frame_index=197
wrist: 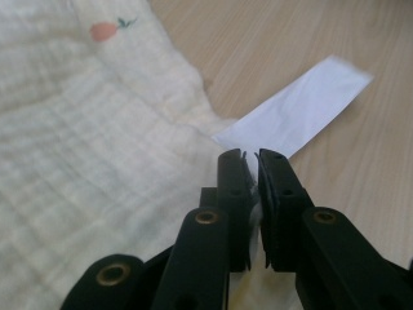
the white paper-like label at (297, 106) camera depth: 141 millimetres
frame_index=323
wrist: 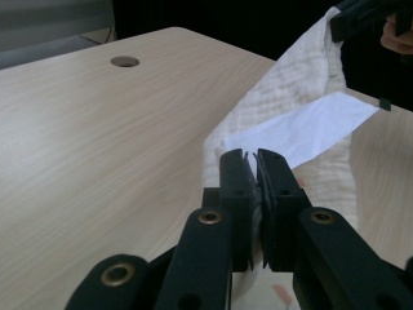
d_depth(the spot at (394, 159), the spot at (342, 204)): 199 millimetres
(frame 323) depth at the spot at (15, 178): 280 millimetres
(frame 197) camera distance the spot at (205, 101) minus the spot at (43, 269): 40 millimetres
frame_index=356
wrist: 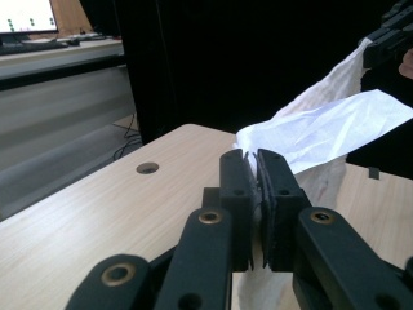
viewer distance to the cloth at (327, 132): 134 millimetres
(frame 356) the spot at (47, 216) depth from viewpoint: 495 millimetres
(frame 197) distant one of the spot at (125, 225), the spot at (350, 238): the spot at (125, 225)
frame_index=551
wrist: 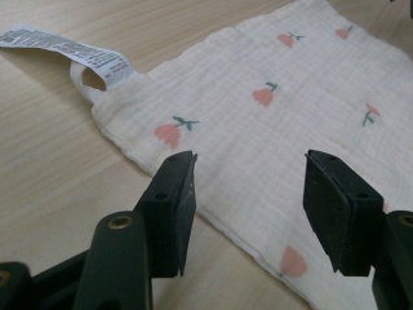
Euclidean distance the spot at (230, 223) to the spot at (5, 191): 109 millimetres
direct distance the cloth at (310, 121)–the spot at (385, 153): 59 millimetres
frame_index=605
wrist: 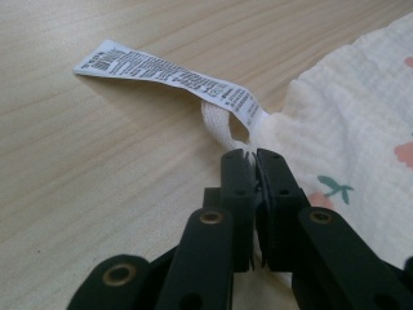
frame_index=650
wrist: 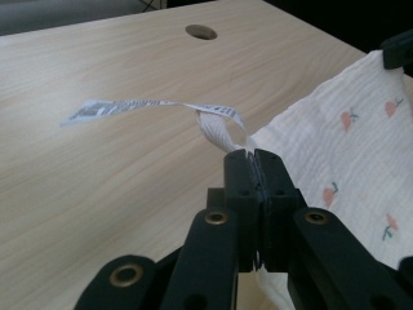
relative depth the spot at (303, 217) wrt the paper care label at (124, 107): -197 millimetres
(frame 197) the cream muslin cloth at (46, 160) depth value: 126 millimetres
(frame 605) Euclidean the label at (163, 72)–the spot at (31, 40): 65 millimetres
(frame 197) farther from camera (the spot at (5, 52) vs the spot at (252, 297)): the spot at (5, 52)
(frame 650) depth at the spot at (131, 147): 246 millimetres
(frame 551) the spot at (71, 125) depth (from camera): 162 millimetres
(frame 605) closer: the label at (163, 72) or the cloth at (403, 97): the label
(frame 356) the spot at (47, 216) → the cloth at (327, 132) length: 503 millimetres
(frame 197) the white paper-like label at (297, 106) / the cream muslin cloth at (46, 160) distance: 120 millimetres
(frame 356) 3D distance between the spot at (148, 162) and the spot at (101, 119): 1297 millimetres
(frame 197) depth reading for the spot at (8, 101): 137 millimetres
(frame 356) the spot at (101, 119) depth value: 1806 millimetres
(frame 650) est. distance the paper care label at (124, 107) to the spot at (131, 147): 45 millimetres
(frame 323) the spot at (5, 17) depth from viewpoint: 1292 millimetres
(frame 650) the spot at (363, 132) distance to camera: 253 millimetres
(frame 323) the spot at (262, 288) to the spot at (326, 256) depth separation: 163 millimetres
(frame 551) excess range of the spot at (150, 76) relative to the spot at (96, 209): 54 millimetres
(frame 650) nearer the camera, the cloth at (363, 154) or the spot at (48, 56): the cloth at (363, 154)
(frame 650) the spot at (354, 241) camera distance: 60 millimetres
